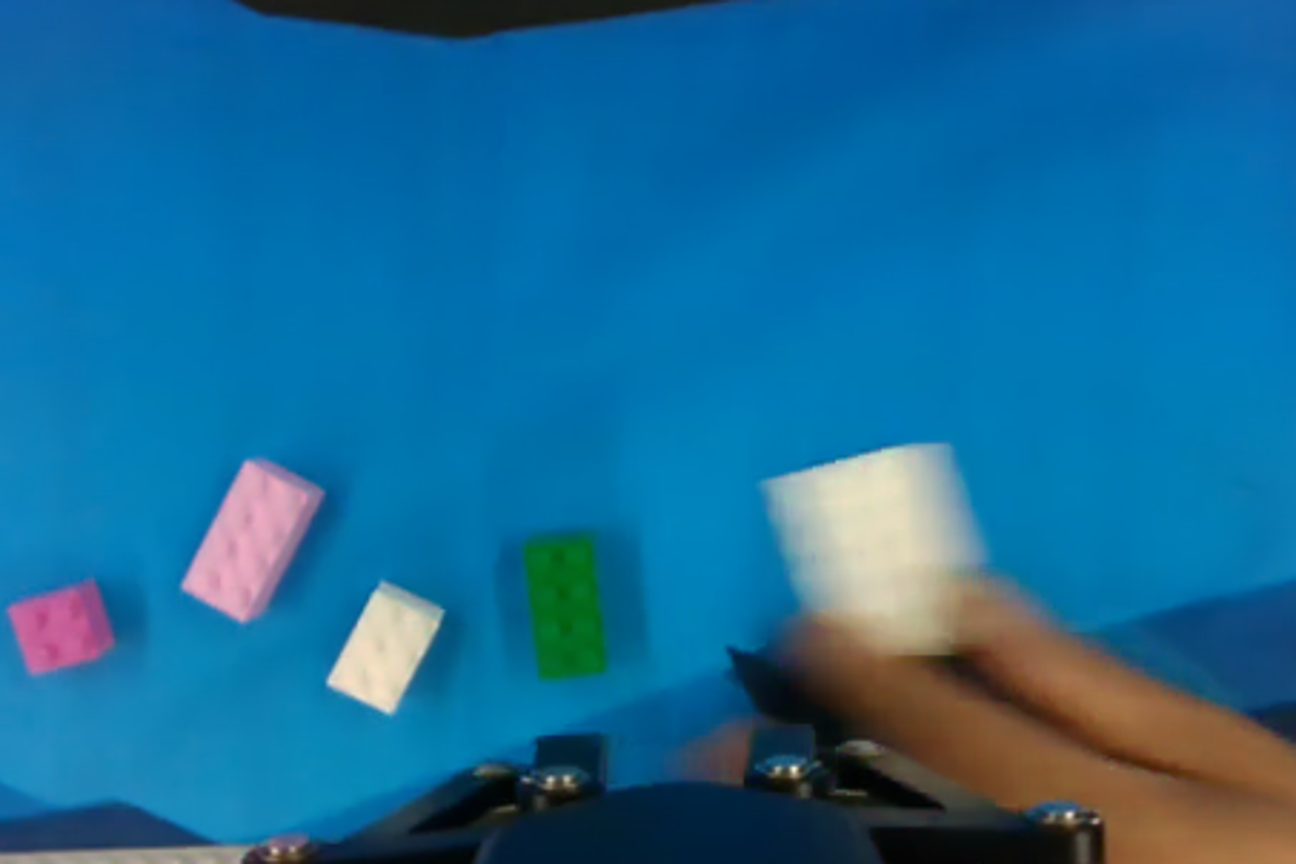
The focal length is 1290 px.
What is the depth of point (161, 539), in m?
0.296
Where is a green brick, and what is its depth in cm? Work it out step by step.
Location: (556, 559)
Edge pixels: (557, 539), (573, 676)
Size in the image = √((573 - 557)² + (676 - 539)²) = 138 px
True size ≈ 3.1 cm
Depth = focal length · true size / size in the image = 1290 · 3.1 / 138 = 29.0 cm
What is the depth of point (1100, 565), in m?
0.302
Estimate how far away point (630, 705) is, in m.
0.303
